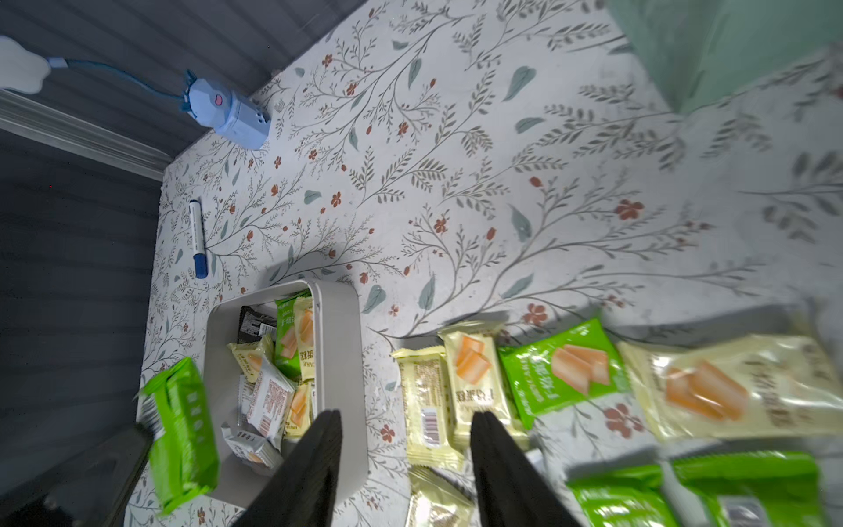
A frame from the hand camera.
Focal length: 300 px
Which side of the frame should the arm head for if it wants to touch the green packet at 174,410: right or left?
Left

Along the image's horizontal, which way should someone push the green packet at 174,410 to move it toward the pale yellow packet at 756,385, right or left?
Right

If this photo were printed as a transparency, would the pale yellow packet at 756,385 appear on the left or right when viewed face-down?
Left

